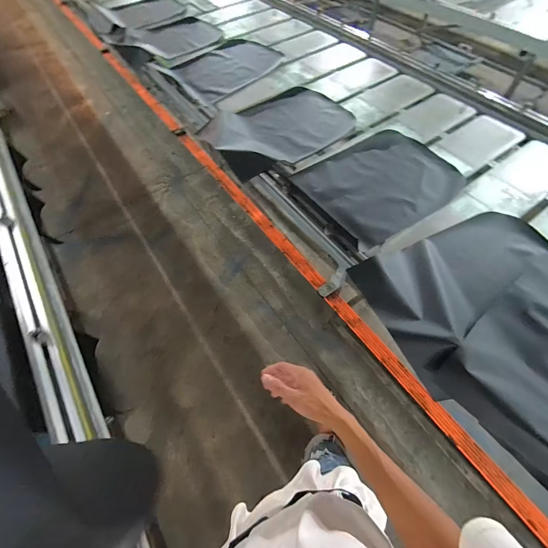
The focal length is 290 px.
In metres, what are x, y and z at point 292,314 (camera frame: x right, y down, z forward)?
(0.107, 0.229, 1.632)

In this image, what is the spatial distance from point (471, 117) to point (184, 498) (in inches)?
81.11

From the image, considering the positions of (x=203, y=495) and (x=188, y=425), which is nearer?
(x=203, y=495)

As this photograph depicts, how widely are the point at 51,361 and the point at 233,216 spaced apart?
1460mm

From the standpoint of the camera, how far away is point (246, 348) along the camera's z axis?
5.163 feet

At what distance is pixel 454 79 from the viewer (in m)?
1.397

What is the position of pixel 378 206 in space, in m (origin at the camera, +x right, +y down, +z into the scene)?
(0.370, -0.237, 1.013)

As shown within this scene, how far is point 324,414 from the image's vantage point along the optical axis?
459 mm

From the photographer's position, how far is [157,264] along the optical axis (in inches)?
72.41

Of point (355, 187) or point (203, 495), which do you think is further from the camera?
point (203, 495)

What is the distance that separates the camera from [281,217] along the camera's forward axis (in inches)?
74.83

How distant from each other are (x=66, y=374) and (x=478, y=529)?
84.8 cm

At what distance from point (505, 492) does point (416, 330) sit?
573 mm

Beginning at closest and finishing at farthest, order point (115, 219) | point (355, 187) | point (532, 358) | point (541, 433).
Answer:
point (541, 433) < point (532, 358) < point (355, 187) < point (115, 219)

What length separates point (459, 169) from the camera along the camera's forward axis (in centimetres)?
106.6

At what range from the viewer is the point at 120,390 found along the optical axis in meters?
1.405

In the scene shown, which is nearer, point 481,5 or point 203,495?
point 203,495

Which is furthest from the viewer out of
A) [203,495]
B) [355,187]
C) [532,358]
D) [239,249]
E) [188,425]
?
[239,249]

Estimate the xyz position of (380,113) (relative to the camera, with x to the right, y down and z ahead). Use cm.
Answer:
(48.5, -73.4, 131.0)

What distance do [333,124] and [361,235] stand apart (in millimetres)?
622

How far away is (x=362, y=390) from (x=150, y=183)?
2131 mm

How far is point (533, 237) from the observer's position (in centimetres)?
92.8

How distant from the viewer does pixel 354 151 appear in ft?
3.818
